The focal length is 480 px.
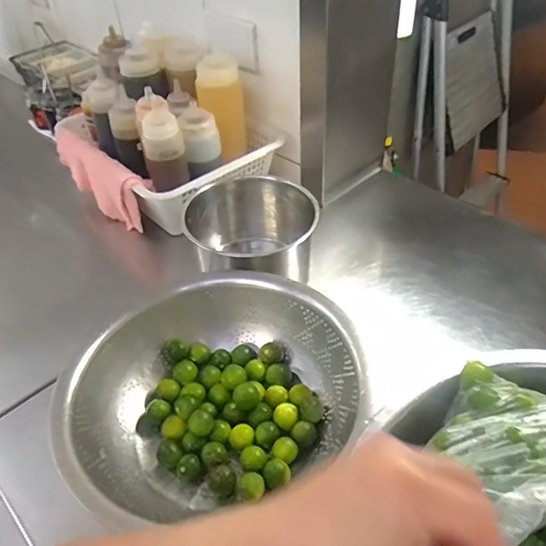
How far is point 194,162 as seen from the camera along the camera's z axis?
71.6 cm

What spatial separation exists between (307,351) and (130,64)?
512mm

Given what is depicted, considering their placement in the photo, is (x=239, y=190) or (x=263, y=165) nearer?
(x=239, y=190)

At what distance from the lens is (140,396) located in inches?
20.93

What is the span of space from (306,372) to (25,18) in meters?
1.102

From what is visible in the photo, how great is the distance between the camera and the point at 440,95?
1.145 m

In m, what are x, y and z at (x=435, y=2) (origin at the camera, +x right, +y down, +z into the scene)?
(0.340, -0.564, 1.008)

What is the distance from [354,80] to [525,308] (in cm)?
40.6

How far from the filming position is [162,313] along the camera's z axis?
1.788 feet

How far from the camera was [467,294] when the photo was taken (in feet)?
2.150

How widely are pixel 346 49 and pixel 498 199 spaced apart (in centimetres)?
107.8

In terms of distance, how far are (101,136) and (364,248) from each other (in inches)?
18.36

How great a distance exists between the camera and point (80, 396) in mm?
464

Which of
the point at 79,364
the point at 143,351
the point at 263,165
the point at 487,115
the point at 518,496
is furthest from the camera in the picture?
the point at 487,115

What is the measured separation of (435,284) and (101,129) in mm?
570

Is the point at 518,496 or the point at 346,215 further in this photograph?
the point at 346,215

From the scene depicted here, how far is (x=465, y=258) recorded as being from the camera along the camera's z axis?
0.702 m

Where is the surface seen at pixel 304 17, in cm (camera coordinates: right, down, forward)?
(4.3, -34.5, 65.3)

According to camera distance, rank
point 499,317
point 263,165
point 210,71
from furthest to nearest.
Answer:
point 263,165, point 210,71, point 499,317

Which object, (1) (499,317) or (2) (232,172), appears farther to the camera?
(2) (232,172)

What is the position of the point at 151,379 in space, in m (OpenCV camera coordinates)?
(-0.137, 0.120, 0.546)

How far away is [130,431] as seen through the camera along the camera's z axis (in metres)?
0.505

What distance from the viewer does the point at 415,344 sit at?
22.93 inches
